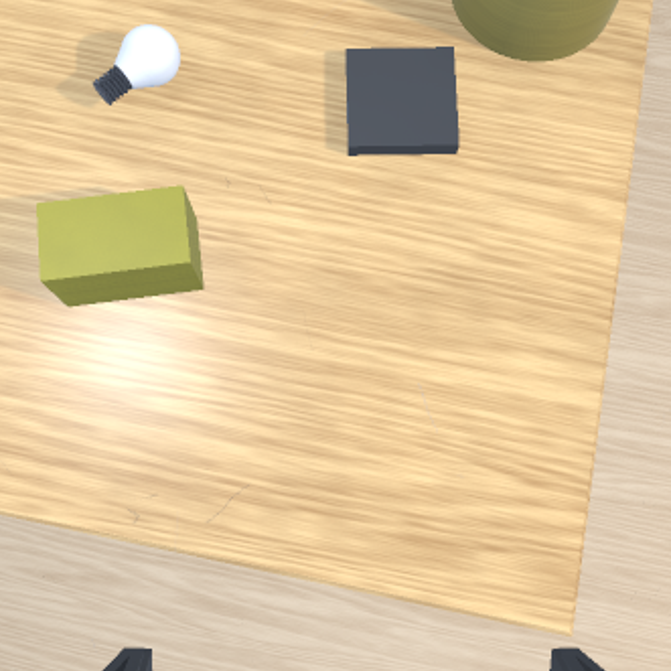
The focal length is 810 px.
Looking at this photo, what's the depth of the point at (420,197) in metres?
0.400

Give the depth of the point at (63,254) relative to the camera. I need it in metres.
0.353

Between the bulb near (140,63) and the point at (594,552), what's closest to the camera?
bulb near (140,63)

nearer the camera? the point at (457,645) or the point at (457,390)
point at (457,390)

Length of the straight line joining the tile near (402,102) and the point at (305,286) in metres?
0.105

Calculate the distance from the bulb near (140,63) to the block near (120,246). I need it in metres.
0.100

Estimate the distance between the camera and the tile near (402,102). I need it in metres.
0.403

